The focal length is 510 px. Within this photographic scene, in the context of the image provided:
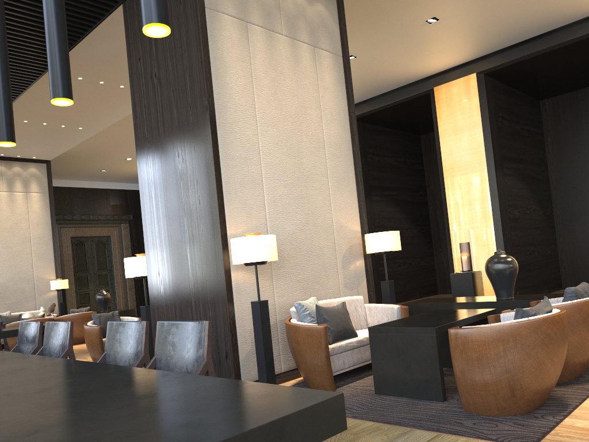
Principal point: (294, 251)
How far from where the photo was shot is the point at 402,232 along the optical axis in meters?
12.1

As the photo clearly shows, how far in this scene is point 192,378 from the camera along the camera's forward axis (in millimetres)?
1685

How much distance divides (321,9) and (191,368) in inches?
181

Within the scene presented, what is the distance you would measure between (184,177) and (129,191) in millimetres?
13036

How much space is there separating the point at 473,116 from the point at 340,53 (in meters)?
4.29

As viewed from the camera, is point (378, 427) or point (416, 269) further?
point (416, 269)

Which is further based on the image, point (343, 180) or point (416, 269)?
point (416, 269)

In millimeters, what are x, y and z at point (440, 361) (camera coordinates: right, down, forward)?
(1016, 766, 3550)

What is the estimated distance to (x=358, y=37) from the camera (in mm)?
7655

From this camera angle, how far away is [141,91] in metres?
5.08

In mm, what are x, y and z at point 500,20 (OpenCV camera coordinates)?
(3072, -3435, 7585)

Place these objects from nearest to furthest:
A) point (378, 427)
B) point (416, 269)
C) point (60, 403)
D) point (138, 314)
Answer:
point (60, 403)
point (378, 427)
point (416, 269)
point (138, 314)

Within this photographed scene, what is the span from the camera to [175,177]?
473 cm

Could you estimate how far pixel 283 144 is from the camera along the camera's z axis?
196 inches

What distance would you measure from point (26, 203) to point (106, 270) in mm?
4796

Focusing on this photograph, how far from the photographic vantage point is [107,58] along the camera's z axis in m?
7.06

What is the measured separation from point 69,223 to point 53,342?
41.5 ft

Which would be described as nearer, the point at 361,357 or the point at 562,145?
the point at 361,357

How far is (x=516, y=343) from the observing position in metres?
2.97

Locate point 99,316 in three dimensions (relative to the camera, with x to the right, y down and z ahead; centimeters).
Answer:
(-268, 90, 700)

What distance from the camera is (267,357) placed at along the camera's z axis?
4120mm

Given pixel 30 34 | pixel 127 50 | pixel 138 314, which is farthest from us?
pixel 138 314

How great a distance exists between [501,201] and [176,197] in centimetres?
645
